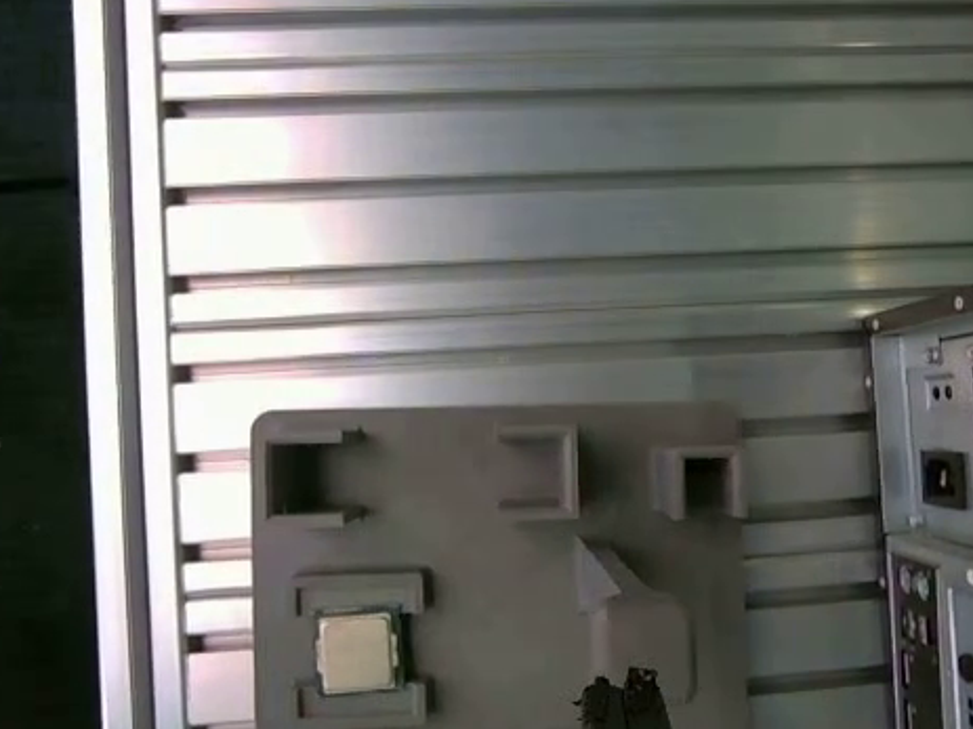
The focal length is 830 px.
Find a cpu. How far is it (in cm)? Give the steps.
Location: (354, 652)
Edge pixels: (315, 656), (397, 651)
Apparent size = sqrt((397 - 315)^2 + (656 - 651)^2) = 82 px
True size ≈ 3.4 cm
Depth = focal length * true size / apparent size = 830 * 3.4 / 82 = 34.4 cm
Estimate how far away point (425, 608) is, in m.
0.366
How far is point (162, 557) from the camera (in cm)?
36.5
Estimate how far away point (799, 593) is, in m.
0.391
